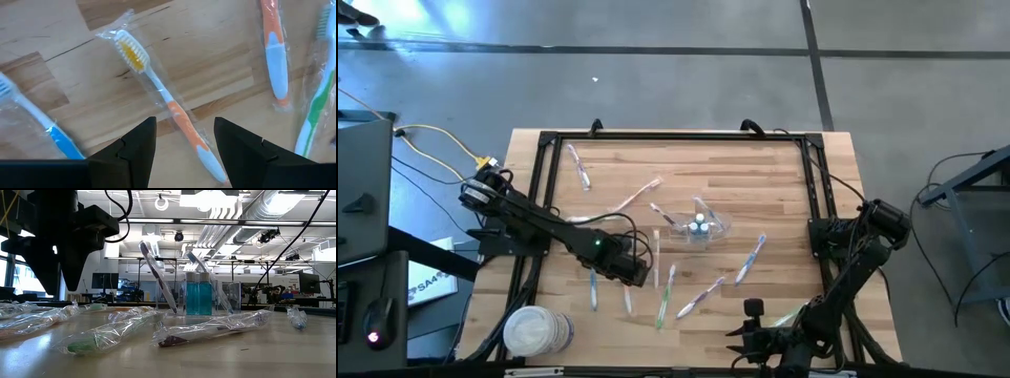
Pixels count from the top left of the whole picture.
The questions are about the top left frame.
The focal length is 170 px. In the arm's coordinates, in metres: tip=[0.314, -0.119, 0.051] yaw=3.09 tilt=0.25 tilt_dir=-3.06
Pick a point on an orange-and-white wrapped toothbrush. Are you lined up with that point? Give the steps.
Orange-and-white wrapped toothbrush: at (168, 104)
Going straight down, the gripper lands at: (166, 100)
Offset right in the picture ≈ 0.001 m
Offset up in the picture ≈ -0.005 m
Picture right, in the arm's axes = (cos(yaw), sin(yaw)) = (cos(3.09), sin(3.09)) = (-0.999, 0.052)
Picture up, in the arm's axes = (-sin(yaw), cos(yaw)) = (-0.052, -0.999)
Move = offset right × picture right + offset up × picture up = 0.001 × (-0.999, 0.052) + (-0.005) × (-0.052, -0.999) = (-0.001, 0.005) m
Target = tip + move = (0.314, -0.119) + (-0.001, 0.005) = (0.313, -0.114) m
Distance to move = √((-0.001)² + 0.005²) = 0.005 m
Lined up (within 0.02 m)? 0.005 < 0.02, so yes
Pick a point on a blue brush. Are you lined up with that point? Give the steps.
Blue brush: at (47, 128)
Going straight down, the gripper lands at: (166, 100)
Offset right in the picture ≈ -0.103 m
Offset up in the picture ≈ -0.017 m
Picture right, in the arm's axes = (cos(yaw), sin(yaw)) = (cos(3.09), sin(3.09)) = (-0.999, 0.052)
Picture up, in the arm's axes = (-sin(yaw), cos(yaw)) = (-0.052, -0.999)
Move = offset right × picture right + offset up × picture up = -0.103 × (-0.999, 0.052) + (-0.017) × (-0.052, -0.999) = (0.104, 0.012) m
Target = tip + move = (0.314, -0.119) + (0.104, 0.012) = (0.418, -0.107) m
Distance to move = √(0.104² + 0.012²) = 0.105 m
Lined up (within 0.02 m)? 0.105 ≥ 0.02, so no
